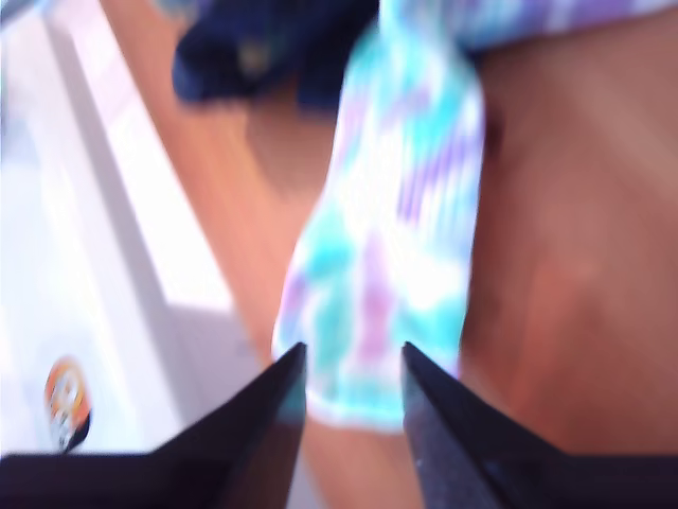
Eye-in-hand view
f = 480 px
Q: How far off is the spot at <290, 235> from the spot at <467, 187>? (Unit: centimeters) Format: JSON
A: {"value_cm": 9.4}
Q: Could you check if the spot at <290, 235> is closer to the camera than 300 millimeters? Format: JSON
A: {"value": true}
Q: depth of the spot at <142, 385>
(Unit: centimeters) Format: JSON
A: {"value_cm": 23.2}
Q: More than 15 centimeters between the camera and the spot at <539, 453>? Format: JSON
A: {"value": false}
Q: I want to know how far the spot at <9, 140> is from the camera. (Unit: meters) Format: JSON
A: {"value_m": 0.322}
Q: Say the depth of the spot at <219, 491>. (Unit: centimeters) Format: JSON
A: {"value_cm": 6.8}
